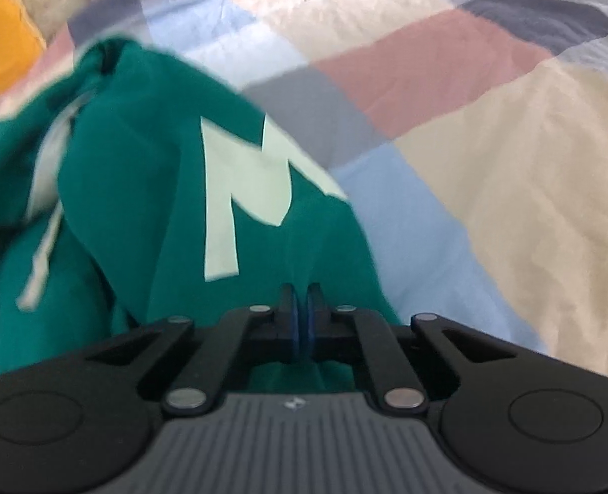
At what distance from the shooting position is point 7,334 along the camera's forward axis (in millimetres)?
195

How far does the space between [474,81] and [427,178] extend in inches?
5.63

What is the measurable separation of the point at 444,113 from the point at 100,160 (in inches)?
10.93

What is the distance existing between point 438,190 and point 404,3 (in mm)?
375

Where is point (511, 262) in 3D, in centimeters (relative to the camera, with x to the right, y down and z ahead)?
(11.7, 1.2, 18.7)

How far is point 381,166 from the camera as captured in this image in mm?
255

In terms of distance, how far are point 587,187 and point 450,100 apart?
5.59 inches

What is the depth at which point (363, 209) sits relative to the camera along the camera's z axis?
0.233 meters

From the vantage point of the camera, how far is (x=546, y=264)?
0.178 metres

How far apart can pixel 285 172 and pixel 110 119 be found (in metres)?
0.162

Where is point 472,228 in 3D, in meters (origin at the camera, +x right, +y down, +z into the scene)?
(0.100, -0.009, 0.206)

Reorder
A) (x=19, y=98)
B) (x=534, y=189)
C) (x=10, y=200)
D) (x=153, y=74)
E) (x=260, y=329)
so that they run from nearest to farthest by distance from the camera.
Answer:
(x=260, y=329)
(x=534, y=189)
(x=10, y=200)
(x=153, y=74)
(x=19, y=98)

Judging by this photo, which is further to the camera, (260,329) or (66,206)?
(66,206)

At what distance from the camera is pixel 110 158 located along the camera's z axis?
0.249 metres

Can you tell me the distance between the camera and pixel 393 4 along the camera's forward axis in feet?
1.441

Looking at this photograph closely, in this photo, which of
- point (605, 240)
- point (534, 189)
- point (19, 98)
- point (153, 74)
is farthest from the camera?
point (19, 98)

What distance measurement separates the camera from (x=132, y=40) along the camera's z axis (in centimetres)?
39.0

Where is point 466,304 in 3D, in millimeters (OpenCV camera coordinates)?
(85, 32, 181)

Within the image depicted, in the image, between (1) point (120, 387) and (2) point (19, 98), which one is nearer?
(1) point (120, 387)

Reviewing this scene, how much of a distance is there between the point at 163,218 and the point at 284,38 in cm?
33.5

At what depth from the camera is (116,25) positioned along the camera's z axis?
22.73 inches

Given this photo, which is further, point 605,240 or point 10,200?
point 10,200

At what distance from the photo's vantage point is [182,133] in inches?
10.96
